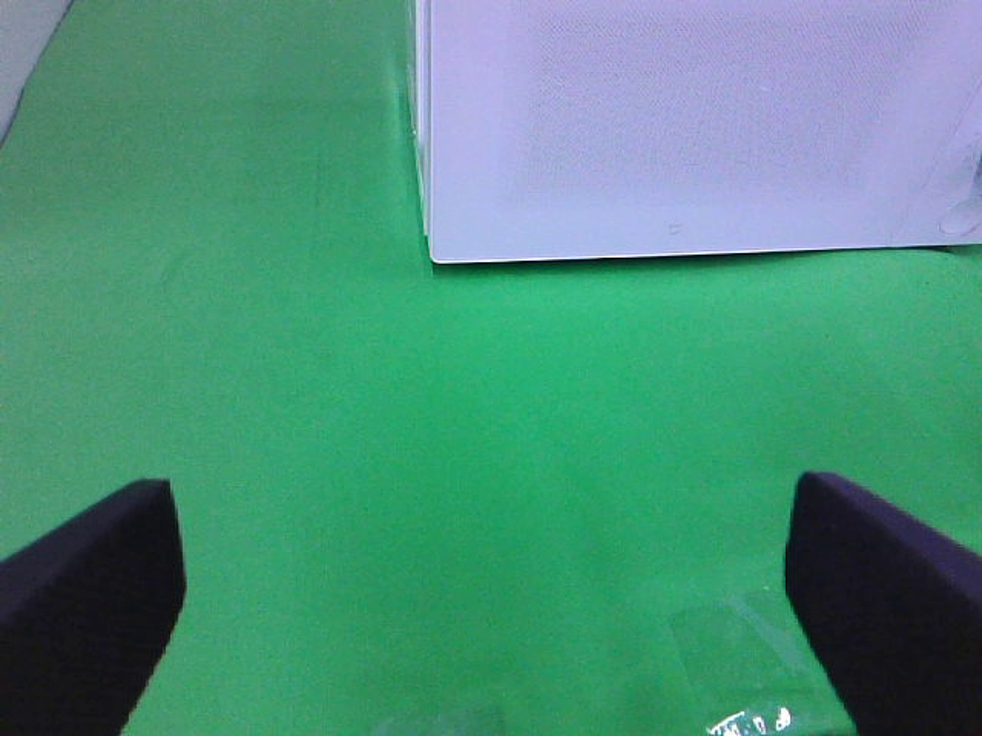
Q1. How big is the gap between the gripper tips and the microwave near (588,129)? In metres, please. No need to be exact.
A1. 0.37 m

